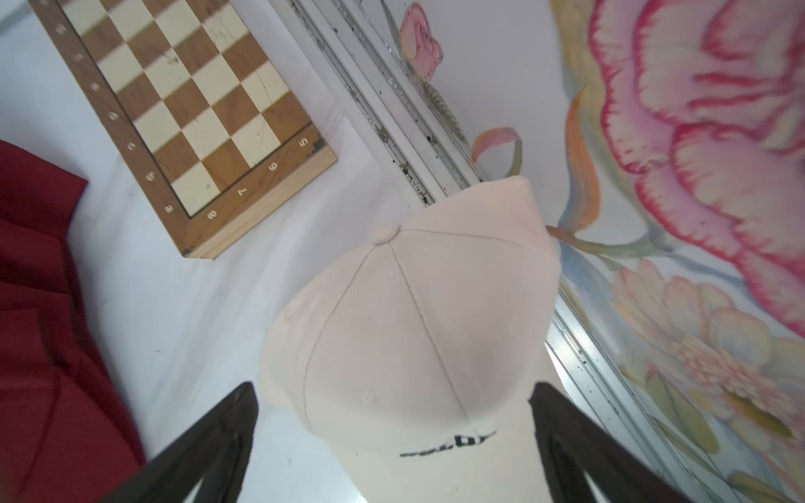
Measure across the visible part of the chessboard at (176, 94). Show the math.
Real size ≈ 12.1 cm
Endpoints: (110, 136), (258, 43)
Size in the image = √((258 − 110)² + (136 − 43)²) = 175 px
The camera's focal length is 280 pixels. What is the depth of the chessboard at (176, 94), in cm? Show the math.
Distance = focal length × real size / size in the image = 280 × 12.1 / 175 = 19.4 cm
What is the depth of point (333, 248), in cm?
21.5
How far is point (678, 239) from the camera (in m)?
0.121
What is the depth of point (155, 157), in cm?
19.4
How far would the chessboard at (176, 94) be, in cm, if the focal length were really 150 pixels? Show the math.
Distance = focal length × real size / size in the image = 150 × 12.1 / 175 = 10.4 cm
